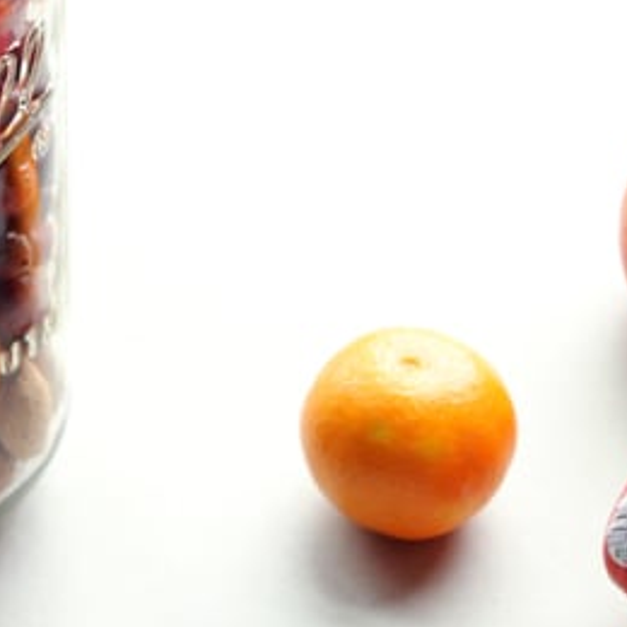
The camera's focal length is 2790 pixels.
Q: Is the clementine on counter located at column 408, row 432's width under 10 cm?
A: Yes
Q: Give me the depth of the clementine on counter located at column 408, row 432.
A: Around 28.8 in
